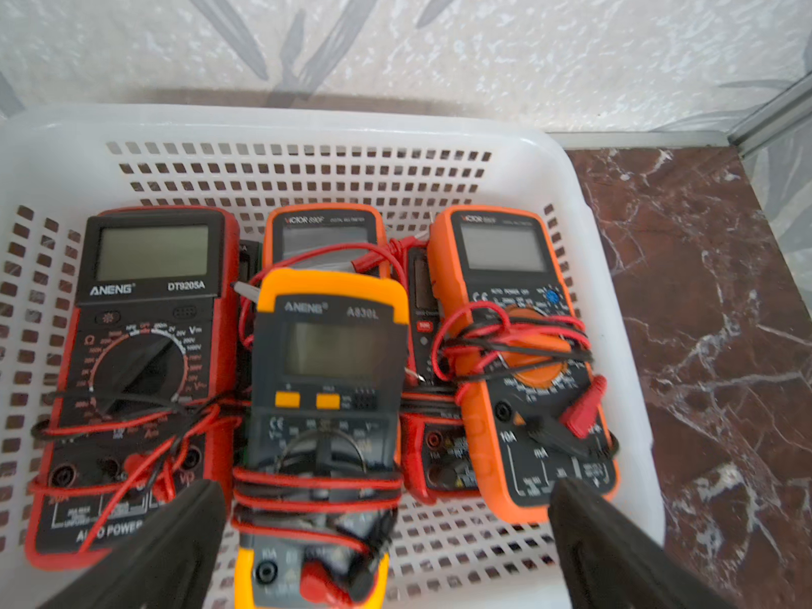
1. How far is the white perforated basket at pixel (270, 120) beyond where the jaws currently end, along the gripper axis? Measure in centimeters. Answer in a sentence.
The forward offset of the white perforated basket at pixel (270, 120) from the gripper's fingertips along the approach axis is 17.0cm.
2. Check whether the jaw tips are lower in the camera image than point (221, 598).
No.
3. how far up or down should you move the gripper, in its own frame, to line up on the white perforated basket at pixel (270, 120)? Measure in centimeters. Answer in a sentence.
For the arm to point straight at the white perforated basket at pixel (270, 120), its up/down shift in the end effector's frame is 8.7cm up.
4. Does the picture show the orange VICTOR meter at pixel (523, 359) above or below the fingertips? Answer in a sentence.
In the picture, the orange VICTOR meter at pixel (523, 359) is above the fingertips.
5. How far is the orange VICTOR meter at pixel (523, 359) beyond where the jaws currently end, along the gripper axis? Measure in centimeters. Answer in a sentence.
The forward offset of the orange VICTOR meter at pixel (523, 359) from the gripper's fingertips along the approach axis is 9.2cm.
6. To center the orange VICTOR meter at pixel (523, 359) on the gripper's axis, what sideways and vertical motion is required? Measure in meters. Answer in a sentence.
In the end effector's frame, pointing the fingers straight at the orange VICTOR meter at pixel (523, 359) calls for a shift of 0.076m right and 0.022m down.
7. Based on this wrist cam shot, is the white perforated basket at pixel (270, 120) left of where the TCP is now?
yes
